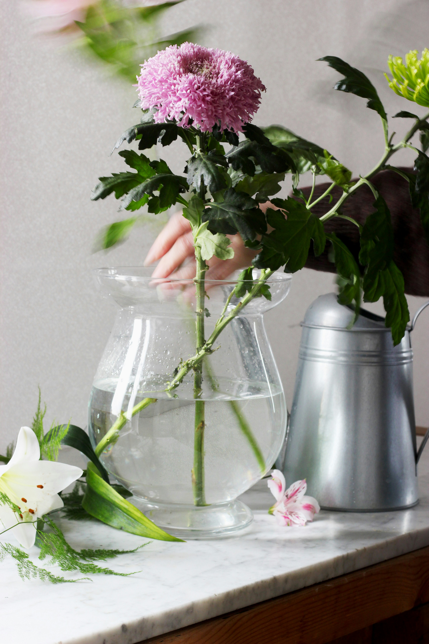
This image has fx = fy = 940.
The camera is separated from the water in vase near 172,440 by 87.2 cm.
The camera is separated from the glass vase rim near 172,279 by 86.7 cm.
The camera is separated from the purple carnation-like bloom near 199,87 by 79.0 cm.
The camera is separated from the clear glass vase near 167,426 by 86.8 cm.
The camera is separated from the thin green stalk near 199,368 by 86.8 cm.
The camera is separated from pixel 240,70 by 80.6 cm.
